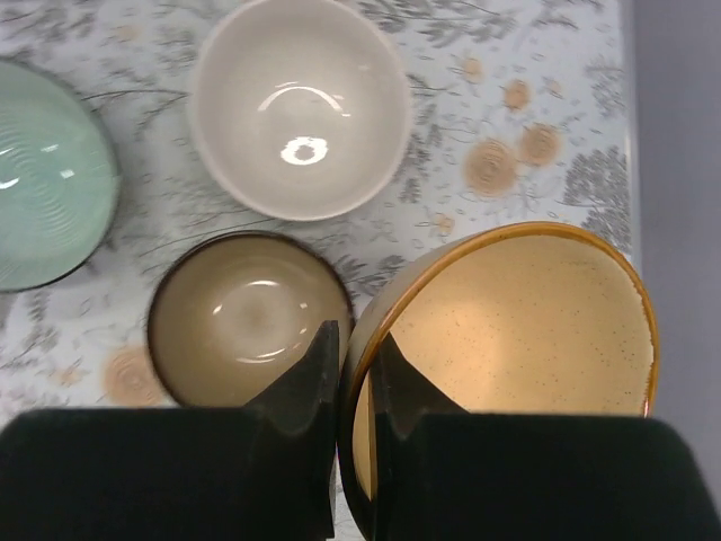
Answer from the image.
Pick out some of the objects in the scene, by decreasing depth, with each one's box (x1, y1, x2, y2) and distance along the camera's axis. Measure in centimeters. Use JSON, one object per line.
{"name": "brown bowl", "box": [148, 232, 353, 407], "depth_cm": 28.5}
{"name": "white bowl", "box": [189, 0, 412, 221], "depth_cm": 28.4}
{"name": "light green bowl", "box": [0, 60, 119, 292], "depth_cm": 25.5}

